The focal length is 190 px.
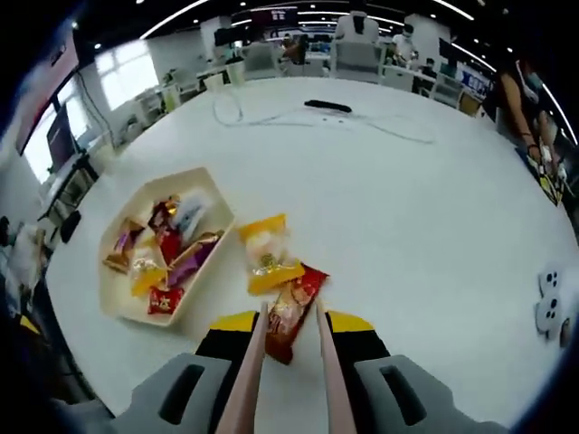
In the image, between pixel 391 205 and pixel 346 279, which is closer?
pixel 346 279

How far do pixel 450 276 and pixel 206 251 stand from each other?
0.245 metres

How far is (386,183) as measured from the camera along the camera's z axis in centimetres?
22.9

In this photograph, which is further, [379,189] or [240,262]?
[379,189]

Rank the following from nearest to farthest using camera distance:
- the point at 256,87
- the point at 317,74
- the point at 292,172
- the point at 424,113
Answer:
the point at 292,172 → the point at 424,113 → the point at 256,87 → the point at 317,74

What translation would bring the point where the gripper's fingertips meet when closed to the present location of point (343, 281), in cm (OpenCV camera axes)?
(3.3, -0.5, 3.2)

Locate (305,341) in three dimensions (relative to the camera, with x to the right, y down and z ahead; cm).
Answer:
(1.0, 9.2, 13.2)

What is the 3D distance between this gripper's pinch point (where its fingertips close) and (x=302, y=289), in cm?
1.8

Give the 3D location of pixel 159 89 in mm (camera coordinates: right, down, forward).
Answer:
(-2715, -2788, 2460)

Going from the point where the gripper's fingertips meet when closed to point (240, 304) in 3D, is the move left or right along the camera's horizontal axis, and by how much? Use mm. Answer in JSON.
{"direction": "left", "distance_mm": 56}

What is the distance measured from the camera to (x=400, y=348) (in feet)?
0.383

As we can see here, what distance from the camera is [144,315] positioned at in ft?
0.436

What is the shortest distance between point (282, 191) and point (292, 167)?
0.161ft

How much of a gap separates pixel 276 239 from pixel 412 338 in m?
0.154

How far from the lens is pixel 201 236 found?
0.170 m

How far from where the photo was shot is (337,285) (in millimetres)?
158

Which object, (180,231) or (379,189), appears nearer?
(180,231)

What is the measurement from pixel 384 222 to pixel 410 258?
48 millimetres

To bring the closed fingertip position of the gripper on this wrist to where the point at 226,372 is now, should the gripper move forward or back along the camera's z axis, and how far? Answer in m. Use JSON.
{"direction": "back", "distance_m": 0.078}

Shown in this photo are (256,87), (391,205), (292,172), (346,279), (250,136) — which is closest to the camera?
(346,279)

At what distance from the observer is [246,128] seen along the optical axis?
1.164 feet

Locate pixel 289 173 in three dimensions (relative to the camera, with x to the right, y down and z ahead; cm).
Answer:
(-0.4, -6.9, 25.1)

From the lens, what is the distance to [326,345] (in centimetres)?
7.2

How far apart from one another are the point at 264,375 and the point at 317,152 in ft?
0.949

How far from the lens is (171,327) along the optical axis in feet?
0.451

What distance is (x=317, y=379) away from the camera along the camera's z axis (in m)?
0.111

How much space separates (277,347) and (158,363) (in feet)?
0.409
